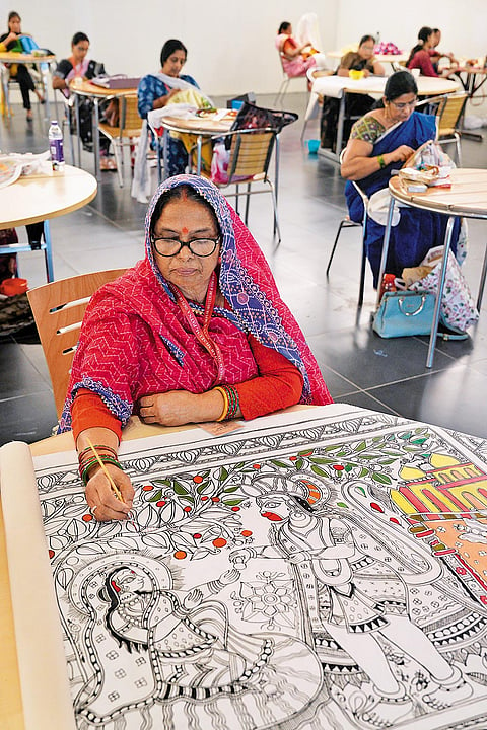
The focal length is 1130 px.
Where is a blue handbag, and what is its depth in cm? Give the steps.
Pixel: (405, 313)
Opposite edges: (373, 321), (433, 306)
Size in pixels = √((433 − 373)² + (321 − 306)²) = 62 px
Physical size ≈ 23.5 cm
Depth = focal length × physical size / size in pixels = 1130 × 23.5 / 62 = 428.3 cm
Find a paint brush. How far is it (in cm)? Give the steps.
Pixel: (110, 479)
Opposite edges: (86, 437), (136, 528)
Size in pixels = √((136 − 86)² + (528 − 437)²) = 104 px
Physical size ≈ 19.2 cm
Depth = focal length × physical size / size in pixels = 1130 × 19.2 / 104 = 208.6 cm
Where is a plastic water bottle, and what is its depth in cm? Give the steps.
Pixel: (56, 146)
Opposite edges: (54, 120), (58, 171)
Size in pixels = √((58 − 54)² + (171 − 120)²) = 51 px
Physical size ≈ 19.1 cm
Depth = focal length × physical size / size in pixels = 1130 × 19.1 / 51 = 423.2 cm
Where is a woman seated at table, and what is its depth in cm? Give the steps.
Pixel: (185, 337)
Opposite edges: (90, 504), (246, 227)
Size in pixels = √((246 − 90)² + (504 − 227)²) = 318 px
Physical size ≈ 68.1 cm
Depth = focal length × physical size / size in pixels = 1130 × 68.1 / 318 = 242.0 cm
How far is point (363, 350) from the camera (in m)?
4.221
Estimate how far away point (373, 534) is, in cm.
202.4
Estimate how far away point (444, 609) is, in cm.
187.4
